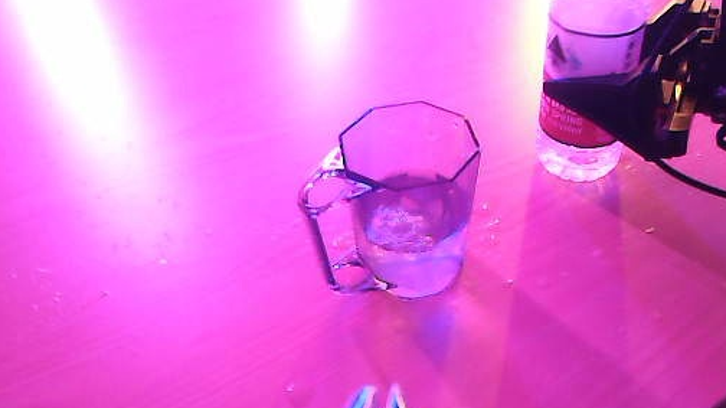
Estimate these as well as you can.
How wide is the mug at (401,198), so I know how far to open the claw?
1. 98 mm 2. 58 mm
1
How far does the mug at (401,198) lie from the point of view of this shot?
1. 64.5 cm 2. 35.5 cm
2
